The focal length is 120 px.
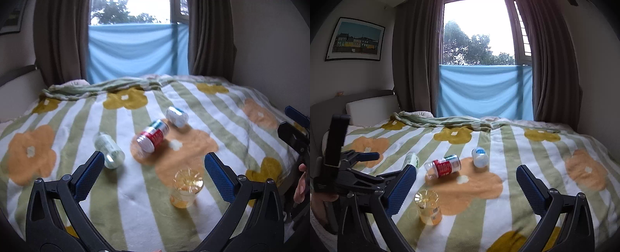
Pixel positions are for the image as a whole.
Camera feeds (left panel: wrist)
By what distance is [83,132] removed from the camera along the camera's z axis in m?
0.40

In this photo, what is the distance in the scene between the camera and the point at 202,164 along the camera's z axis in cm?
29.1

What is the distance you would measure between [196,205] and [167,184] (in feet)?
0.28

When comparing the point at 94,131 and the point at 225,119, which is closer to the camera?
the point at 94,131

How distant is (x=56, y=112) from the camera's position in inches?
17.78

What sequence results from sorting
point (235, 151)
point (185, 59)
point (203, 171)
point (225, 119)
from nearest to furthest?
1. point (203, 171)
2. point (235, 151)
3. point (225, 119)
4. point (185, 59)

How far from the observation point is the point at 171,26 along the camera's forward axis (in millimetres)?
946

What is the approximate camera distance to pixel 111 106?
55.6cm

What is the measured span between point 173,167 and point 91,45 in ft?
3.88

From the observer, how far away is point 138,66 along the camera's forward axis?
109.0cm

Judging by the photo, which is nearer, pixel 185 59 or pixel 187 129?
pixel 187 129

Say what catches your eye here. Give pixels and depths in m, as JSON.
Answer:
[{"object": "yellow-orange label", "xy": [187, 189], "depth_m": 0.174}]

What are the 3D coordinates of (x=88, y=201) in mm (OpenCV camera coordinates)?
(-149, 182, 192)

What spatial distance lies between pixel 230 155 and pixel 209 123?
0.576 feet

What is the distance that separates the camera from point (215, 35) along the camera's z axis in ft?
2.88

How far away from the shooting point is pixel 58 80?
29.82 inches

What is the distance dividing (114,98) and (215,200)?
623 mm

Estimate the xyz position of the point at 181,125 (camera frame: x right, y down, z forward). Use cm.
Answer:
(9.8, 1.8, 42.9)
